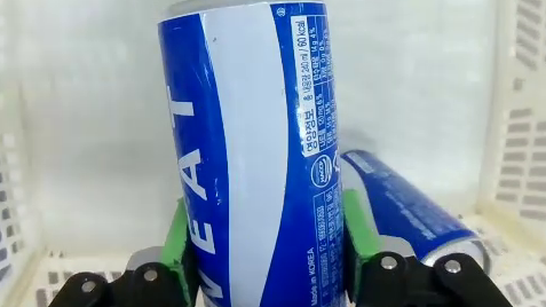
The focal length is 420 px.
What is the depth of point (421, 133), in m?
0.293
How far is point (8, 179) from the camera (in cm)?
22.3
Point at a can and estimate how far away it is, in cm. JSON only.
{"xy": [246, 54], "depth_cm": 10.0}
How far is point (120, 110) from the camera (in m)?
0.256
